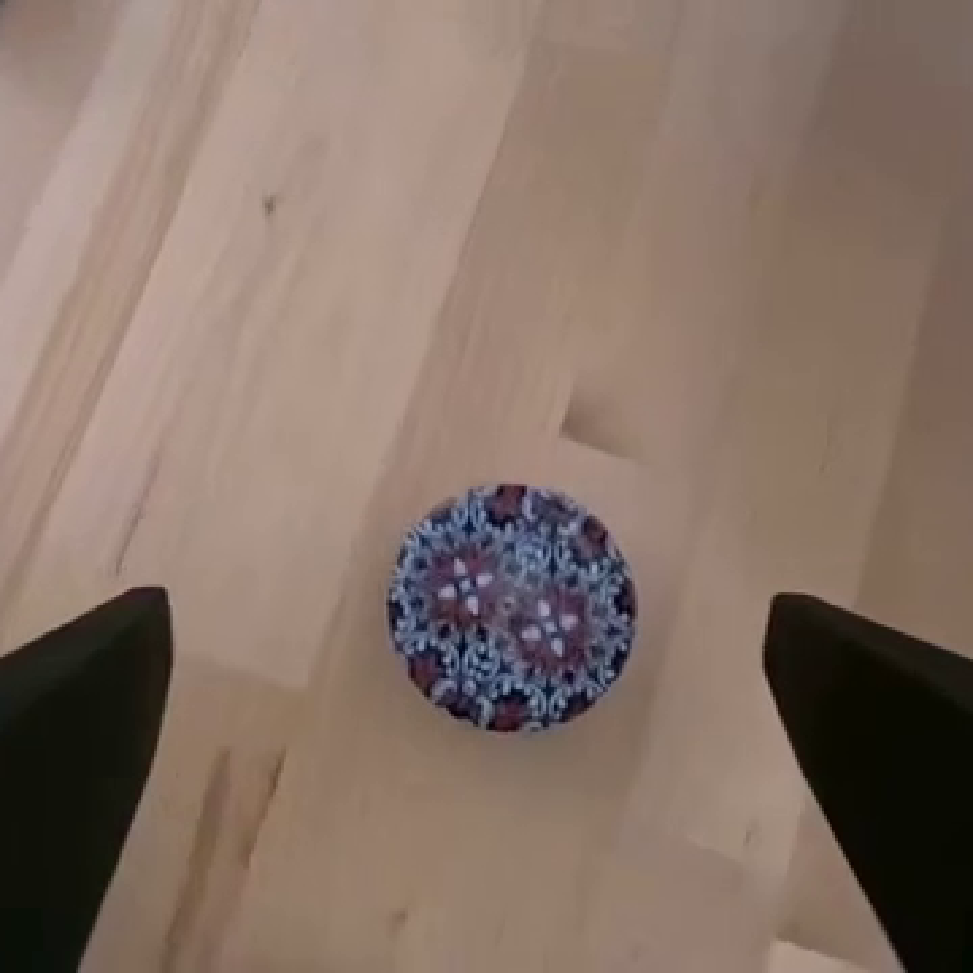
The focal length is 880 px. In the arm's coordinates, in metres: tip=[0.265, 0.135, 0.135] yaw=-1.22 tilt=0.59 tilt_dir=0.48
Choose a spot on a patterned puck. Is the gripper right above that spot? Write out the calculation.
Patterned puck: pixel (509, 609)
Where the gripper would land: (478, 657)
Error right in the picture ≈ 0.007 m
Error up in the picture ≈ 0.011 m
Picture right, in the arm's axes = (cos(yaw), sin(yaw)) = (cos(-1.22), sin(-1.22)) = (0.344, -0.939)
Picture up, in the arm's axes = (-sin(yaw), cos(yaw)) = (0.939, 0.344)
Move = error right × picture right + error up × picture up = 0.007 × (0.344, -0.939) + 0.011 × (0.939, 0.344) = (0.013, -0.003) m
New position = tip + move = (0.265, 0.135) + (0.013, -0.003) = (0.278, 0.132) m
Length of the move = √(0.013² + (-0.003)²) = 0.013 m
Lined up (within 0.02 m)? 0.013 < 0.02, so yes
